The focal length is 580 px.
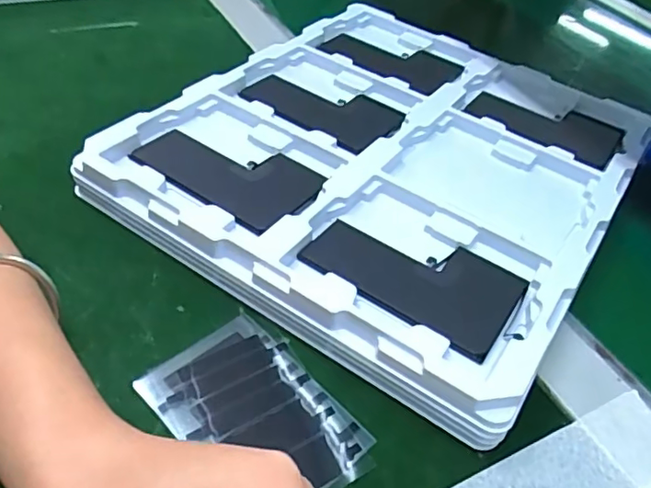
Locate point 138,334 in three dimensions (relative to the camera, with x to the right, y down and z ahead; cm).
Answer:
(-9.2, 4.5, 28.8)

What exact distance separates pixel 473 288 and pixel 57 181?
0.262 meters

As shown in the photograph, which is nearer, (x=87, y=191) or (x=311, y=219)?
(x=311, y=219)

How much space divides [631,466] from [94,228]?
31.1 cm

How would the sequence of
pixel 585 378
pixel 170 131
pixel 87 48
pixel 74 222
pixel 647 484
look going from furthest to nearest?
pixel 87 48 → pixel 170 131 → pixel 74 222 → pixel 585 378 → pixel 647 484

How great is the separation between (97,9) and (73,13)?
2.6cm

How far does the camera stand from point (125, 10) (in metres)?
0.571

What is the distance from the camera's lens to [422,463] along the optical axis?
0.257m

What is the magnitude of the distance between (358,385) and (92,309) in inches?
5.54

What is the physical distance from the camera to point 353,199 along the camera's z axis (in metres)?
0.341

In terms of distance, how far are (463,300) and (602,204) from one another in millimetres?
127

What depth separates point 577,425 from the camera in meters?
0.281

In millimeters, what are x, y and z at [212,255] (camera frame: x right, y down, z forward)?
(-60, 6, 310)

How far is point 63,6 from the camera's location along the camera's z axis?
1.827 feet

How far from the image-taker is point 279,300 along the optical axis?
0.291m

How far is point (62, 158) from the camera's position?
386 mm

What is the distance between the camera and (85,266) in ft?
1.049

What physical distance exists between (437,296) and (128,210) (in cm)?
18.2

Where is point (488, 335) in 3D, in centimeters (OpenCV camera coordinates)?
(8.1, 4.5, 28.4)

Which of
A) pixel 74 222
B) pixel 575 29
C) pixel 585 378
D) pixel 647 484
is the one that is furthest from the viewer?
pixel 575 29

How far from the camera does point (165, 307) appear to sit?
0.999 ft

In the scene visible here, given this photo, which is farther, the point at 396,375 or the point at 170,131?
the point at 170,131
